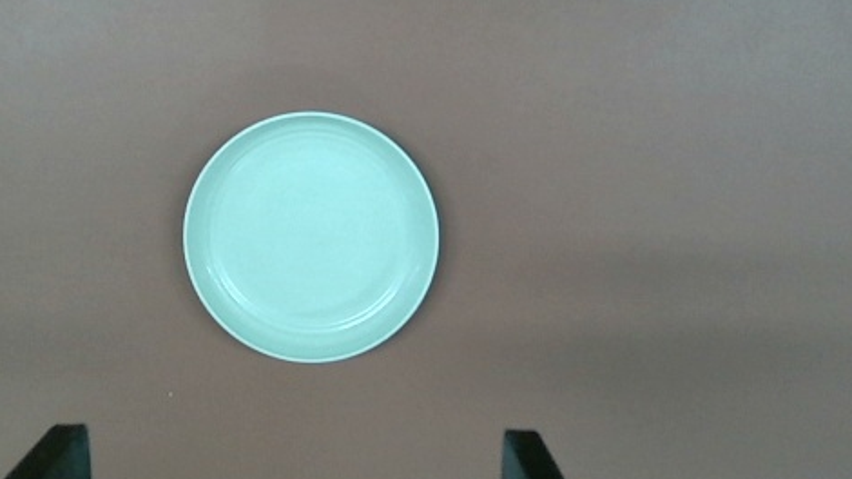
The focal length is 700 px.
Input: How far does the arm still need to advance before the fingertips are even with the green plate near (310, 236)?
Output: 404 millimetres more.
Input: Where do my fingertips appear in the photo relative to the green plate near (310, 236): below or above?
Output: In the photo, the fingertips are below the green plate near (310, 236).
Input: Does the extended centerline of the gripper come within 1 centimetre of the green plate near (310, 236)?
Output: no
